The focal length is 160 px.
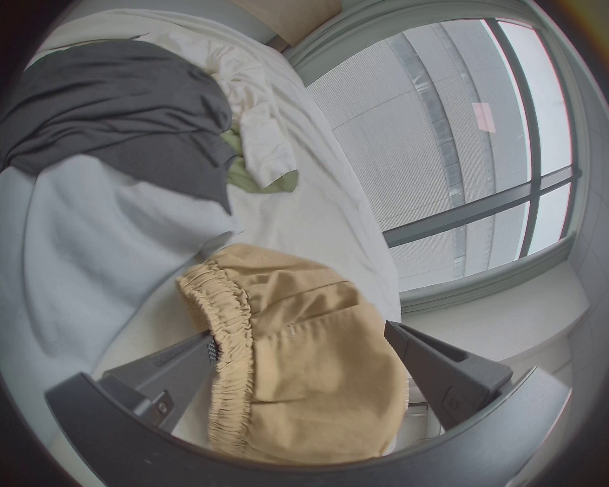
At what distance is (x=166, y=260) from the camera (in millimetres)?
105

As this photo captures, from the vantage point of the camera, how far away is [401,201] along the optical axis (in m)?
1.192

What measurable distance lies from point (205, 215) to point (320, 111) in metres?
1.004

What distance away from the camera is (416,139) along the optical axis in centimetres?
86.3

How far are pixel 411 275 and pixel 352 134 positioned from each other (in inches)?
59.88

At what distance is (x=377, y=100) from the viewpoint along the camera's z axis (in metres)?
0.787

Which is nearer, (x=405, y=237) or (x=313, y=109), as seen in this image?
(x=313, y=109)

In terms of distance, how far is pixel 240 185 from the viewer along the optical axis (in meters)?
0.202

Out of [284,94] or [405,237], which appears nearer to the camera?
[284,94]

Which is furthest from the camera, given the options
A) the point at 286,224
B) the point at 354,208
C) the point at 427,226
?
the point at 427,226

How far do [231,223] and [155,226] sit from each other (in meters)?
0.069

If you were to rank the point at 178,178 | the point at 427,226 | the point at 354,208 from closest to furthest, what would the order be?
the point at 178,178
the point at 354,208
the point at 427,226

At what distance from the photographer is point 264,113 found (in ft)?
0.721

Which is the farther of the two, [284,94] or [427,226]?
[427,226]

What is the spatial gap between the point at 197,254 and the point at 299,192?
232mm

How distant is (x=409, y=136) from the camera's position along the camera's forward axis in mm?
869

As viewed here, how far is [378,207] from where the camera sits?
4.304 feet

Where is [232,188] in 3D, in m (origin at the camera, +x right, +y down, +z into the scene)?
(-0.090, -0.070, 0.192)

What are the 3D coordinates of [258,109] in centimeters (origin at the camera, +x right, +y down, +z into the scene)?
(-7.0, -20.8, 20.6)

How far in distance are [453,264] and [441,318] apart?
0.655m

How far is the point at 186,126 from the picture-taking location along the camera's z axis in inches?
4.30

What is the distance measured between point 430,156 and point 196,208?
1389 millimetres

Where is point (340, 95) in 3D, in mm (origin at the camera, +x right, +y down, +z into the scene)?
(237, -953, 821)
